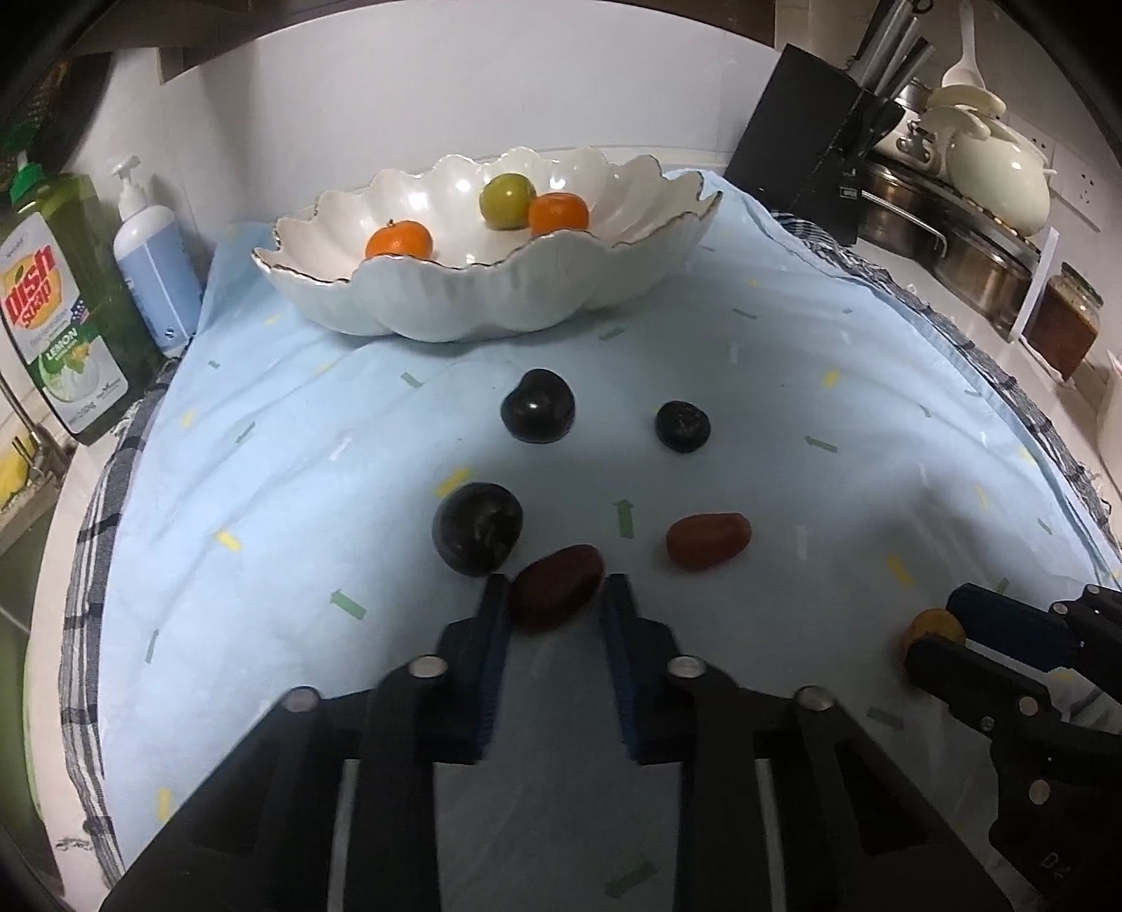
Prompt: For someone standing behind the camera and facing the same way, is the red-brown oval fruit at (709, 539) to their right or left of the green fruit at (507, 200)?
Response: right

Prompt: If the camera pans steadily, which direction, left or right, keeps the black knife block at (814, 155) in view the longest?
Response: right

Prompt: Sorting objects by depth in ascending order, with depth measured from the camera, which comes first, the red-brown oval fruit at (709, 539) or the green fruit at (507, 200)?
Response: the red-brown oval fruit

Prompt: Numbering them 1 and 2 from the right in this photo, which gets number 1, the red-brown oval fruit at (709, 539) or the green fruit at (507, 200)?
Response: the red-brown oval fruit

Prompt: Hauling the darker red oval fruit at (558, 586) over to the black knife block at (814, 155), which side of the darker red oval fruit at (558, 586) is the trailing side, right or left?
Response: left

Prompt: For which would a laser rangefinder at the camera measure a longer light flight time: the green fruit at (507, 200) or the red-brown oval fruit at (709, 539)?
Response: the green fruit

